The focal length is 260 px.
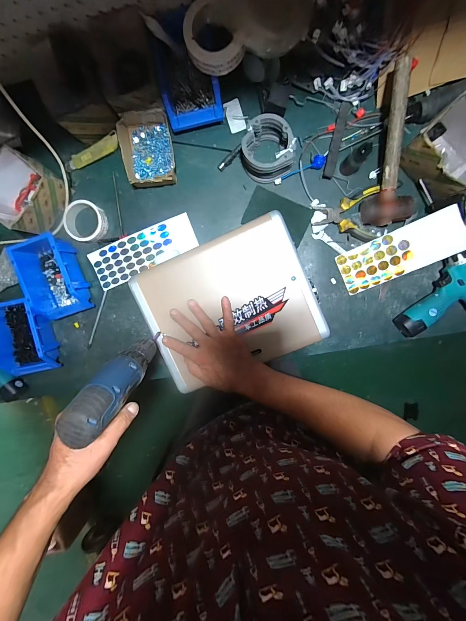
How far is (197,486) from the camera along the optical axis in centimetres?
28.3

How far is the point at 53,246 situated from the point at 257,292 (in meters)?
0.459

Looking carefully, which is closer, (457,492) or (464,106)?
(457,492)

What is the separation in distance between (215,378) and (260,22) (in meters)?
0.585

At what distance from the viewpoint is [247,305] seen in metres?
0.494

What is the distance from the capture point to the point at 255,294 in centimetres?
49.1

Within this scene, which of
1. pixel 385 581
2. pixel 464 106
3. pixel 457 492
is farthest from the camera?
pixel 464 106

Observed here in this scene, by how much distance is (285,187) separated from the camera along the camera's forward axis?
1.980 ft

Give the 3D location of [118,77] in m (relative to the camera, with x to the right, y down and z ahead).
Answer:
(-0.258, -0.526, 0.593)

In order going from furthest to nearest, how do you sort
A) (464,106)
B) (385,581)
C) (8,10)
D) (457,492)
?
(464,106) > (8,10) > (457,492) > (385,581)

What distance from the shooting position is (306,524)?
7.92 inches

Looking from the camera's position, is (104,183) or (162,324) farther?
(104,183)

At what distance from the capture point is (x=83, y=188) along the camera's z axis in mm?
635

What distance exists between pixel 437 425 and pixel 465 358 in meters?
0.524

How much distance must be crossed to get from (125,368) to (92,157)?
20.54 inches

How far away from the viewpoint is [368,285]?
607 mm

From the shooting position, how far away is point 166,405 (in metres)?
1.597

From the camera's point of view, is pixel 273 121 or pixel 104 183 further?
pixel 104 183

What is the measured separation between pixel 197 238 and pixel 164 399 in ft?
4.173

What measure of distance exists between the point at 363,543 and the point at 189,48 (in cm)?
72.8

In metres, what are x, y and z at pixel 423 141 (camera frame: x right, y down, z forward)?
(0.348, -0.309, 0.481)

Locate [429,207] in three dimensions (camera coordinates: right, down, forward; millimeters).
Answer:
(416, -218, 555)

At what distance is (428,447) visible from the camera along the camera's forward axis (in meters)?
0.285
